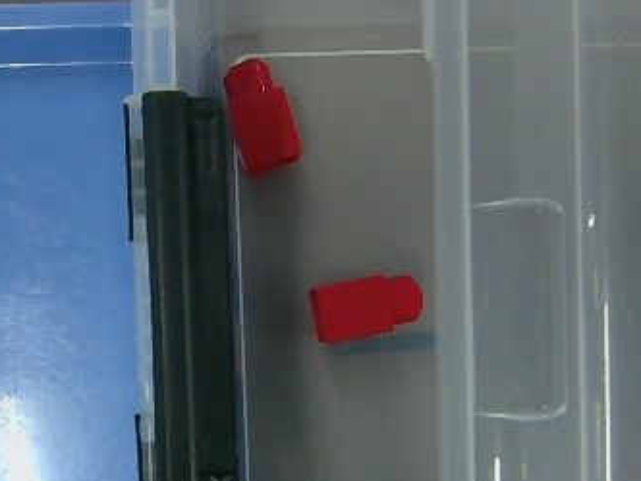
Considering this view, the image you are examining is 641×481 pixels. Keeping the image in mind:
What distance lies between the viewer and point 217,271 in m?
0.347

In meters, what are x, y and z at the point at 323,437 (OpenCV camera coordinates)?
(0.002, 0.113, 0.509)

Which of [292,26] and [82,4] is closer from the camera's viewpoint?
[82,4]

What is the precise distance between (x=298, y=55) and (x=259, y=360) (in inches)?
6.93

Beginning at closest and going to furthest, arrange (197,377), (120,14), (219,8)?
(197,377) → (120,14) → (219,8)

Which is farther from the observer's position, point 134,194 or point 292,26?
point 292,26

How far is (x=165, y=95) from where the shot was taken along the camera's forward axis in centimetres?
33.9

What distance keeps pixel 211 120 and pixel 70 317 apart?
196 mm

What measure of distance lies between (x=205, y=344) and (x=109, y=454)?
0.611ft

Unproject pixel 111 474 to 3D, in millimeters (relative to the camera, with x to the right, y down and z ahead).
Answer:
(-119, 133, 490)

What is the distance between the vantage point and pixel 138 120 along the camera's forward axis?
1.142 feet

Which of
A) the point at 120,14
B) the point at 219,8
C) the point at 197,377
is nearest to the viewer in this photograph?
the point at 197,377

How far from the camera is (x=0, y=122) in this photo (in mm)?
498

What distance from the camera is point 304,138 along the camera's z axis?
52.1 centimetres

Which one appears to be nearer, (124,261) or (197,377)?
(197,377)

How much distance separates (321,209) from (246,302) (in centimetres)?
6.9

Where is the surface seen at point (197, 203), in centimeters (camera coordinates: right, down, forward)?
(-4.7, -1.4, 34.5)

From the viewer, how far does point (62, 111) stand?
503mm

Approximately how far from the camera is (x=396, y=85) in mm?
531

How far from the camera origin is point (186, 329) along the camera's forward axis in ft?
1.105

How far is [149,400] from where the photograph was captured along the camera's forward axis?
0.341 metres

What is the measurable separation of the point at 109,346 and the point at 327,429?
0.134m

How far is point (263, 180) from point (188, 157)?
0.571ft
